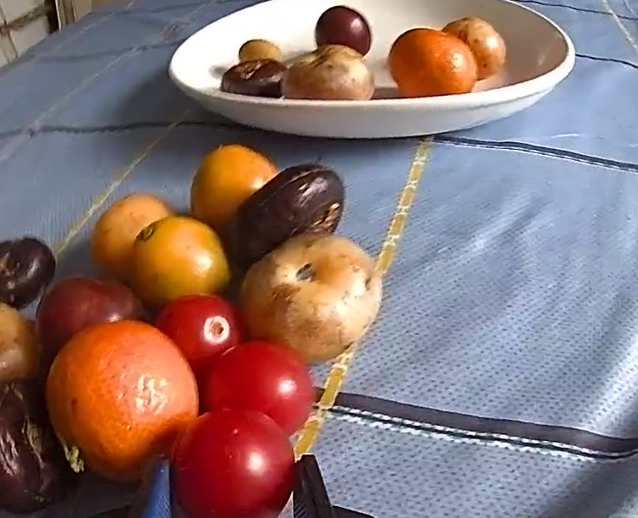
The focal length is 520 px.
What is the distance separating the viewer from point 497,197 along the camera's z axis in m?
0.226

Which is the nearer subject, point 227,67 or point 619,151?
point 619,151

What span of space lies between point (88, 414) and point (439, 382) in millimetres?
106

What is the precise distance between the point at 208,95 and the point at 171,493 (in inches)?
8.04

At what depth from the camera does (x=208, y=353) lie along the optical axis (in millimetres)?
149

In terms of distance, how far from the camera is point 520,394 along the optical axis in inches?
6.02

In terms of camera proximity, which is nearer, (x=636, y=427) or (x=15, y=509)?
(x=15, y=509)

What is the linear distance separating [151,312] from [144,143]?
6.56 inches

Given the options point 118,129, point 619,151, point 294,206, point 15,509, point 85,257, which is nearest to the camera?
point 15,509

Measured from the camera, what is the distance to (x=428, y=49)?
249 mm

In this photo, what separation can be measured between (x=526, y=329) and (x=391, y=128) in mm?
114

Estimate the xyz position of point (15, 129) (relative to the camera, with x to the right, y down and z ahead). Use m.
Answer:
(-0.253, -0.122, 0.385)

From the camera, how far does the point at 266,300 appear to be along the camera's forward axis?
15.8 cm

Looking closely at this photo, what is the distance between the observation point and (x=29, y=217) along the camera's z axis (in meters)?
0.270

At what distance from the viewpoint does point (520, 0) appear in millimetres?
479

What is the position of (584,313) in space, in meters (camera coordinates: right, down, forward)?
(0.098, 0.016, 0.174)

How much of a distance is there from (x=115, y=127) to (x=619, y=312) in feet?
1.056

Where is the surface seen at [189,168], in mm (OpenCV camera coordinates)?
(-68, -51, 275)

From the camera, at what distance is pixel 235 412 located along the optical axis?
117 millimetres

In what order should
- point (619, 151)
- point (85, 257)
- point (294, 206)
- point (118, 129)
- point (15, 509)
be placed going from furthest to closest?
point (118, 129) → point (619, 151) → point (85, 257) → point (294, 206) → point (15, 509)

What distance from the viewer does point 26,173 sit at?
31.5 centimetres

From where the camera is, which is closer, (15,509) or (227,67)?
(15,509)

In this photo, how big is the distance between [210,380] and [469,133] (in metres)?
0.200
